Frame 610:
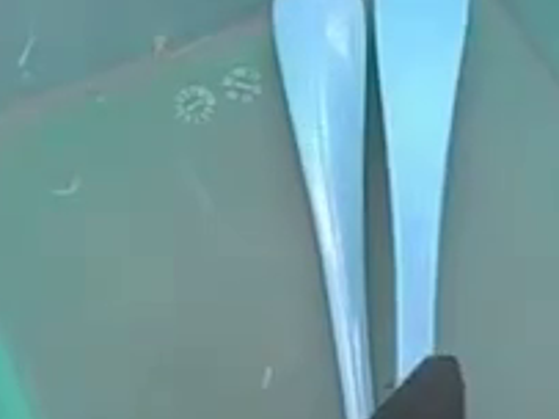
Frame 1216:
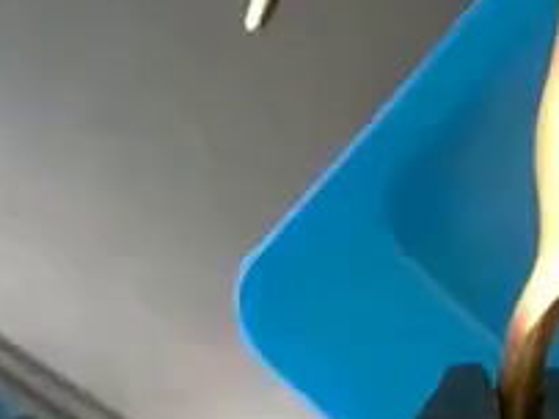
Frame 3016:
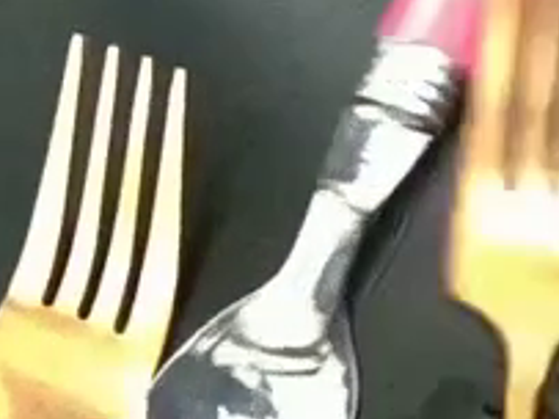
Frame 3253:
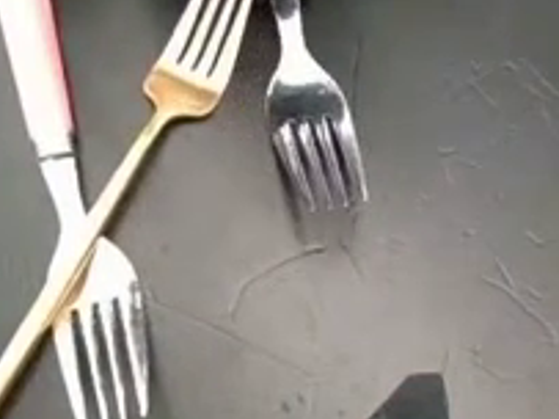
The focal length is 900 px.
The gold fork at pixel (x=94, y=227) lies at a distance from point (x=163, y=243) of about 0.02 metres.
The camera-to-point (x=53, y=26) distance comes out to 0.32 metres.
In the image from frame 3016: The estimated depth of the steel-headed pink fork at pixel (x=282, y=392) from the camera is 0.11 metres.
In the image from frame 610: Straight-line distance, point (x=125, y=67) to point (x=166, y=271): 0.04 metres.
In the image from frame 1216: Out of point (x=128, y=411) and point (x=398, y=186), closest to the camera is point (x=398, y=186).
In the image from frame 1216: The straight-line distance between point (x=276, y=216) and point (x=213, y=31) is 0.06 metres.
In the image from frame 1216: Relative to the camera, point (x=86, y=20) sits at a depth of 0.28 metres.
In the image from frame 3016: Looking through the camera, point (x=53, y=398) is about 0.11 metres away.
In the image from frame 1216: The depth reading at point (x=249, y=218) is 0.28 metres.
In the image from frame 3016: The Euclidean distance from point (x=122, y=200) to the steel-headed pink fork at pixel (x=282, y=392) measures 0.03 metres.
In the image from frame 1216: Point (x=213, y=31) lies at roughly 0.26 metres from the camera.
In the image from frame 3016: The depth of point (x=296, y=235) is 0.12 metres.
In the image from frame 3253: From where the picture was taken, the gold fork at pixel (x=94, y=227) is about 0.29 metres away.
